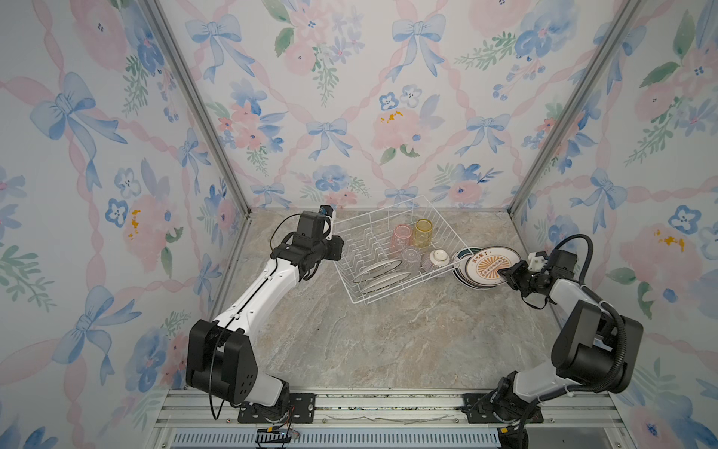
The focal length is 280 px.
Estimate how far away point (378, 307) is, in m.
0.946
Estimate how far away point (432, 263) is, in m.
0.978
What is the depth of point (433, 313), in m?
0.932
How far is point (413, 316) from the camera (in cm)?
92.6
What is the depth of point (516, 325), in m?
0.907
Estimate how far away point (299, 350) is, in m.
0.857
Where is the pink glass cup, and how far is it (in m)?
(401, 243), 1.032 m
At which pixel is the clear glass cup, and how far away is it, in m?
(408, 261), 0.932 m
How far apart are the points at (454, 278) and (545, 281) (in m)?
0.346
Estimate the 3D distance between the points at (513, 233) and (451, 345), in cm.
57.5
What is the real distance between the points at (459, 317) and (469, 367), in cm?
15.7
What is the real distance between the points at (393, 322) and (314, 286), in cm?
30.4
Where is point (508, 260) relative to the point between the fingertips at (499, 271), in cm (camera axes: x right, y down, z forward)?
3.5, -3.5, 0.9
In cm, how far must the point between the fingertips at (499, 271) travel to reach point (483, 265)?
6.0
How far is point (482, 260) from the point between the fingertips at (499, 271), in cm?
8.0
